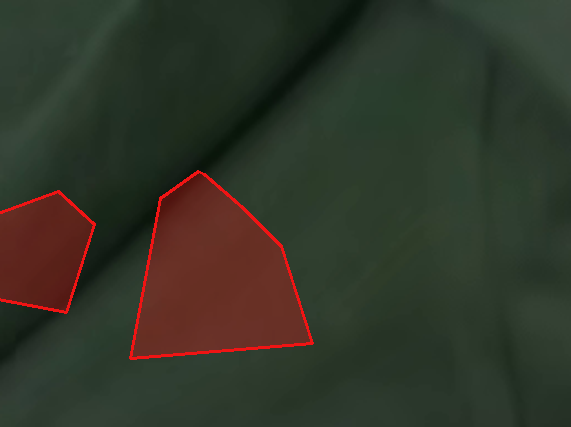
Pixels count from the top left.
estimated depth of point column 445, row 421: 23.5 cm
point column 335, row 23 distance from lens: 25.9 cm
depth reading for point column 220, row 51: 25.1 cm
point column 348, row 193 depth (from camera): 25.4 cm
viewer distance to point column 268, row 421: 24.7 cm
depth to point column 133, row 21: 24.3 cm
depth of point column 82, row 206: 25.6 cm
